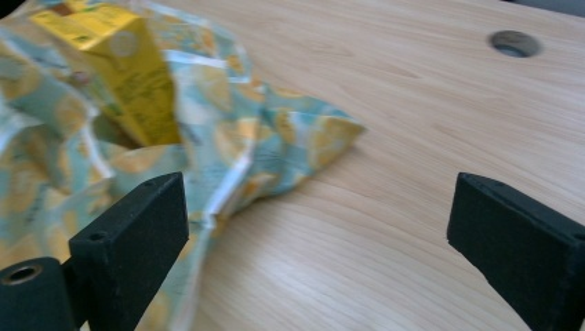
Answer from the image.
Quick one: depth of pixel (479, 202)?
3.2 in
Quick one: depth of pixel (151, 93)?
7.9 in
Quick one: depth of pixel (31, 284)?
2.0 in
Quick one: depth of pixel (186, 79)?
8.0 in
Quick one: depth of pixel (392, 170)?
8.9 in
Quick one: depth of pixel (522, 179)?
8.5 in
